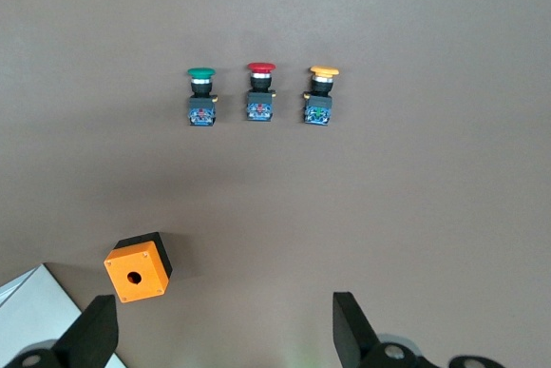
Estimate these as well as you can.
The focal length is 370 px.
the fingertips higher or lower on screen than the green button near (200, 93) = Lower.
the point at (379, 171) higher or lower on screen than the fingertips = Higher.
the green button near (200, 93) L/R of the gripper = Left.
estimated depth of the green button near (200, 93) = 20 in.
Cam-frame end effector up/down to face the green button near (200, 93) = Up.
